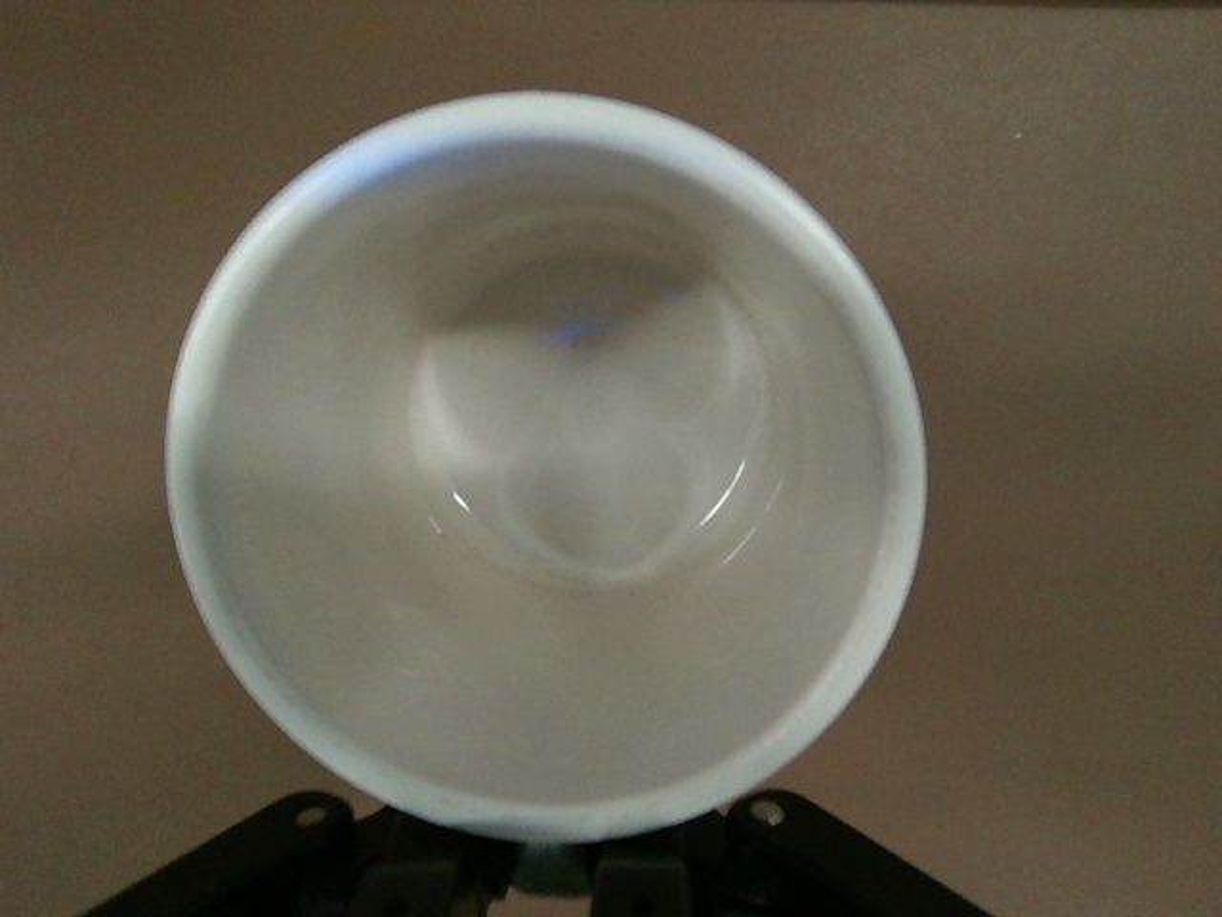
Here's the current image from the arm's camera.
[request] Need depth of the white mug from the camera. Measure in inches. Use a full sentence.
[reply] The white mug is at a depth of 7.2 inches.
[request] How wide should I open the fingers to get around the white mug (inches)? Use a full sentence.
[reply] The breadth of the white mug is about 4.3 inches.
